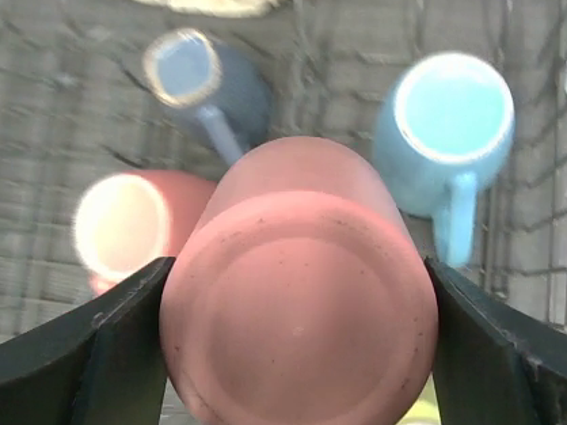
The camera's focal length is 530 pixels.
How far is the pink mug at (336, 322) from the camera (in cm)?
11.3
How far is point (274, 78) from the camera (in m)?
0.398
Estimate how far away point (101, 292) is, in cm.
28.9
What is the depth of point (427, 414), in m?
0.235
